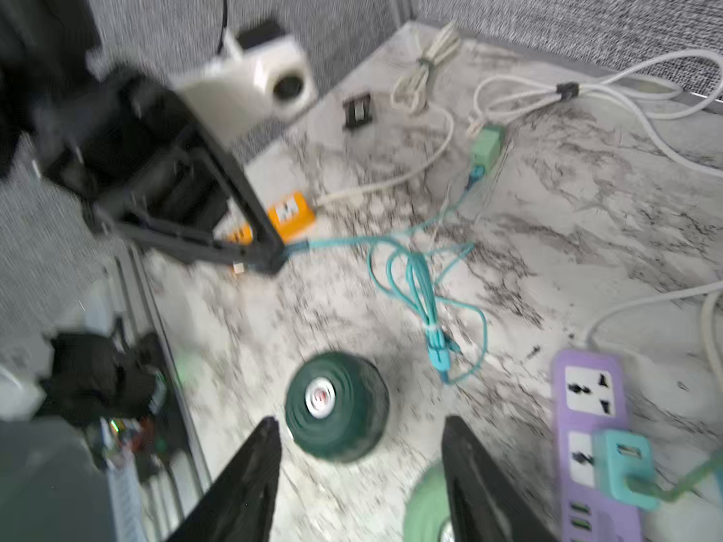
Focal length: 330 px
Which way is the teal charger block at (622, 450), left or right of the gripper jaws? right
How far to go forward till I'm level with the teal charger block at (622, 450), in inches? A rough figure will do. 3
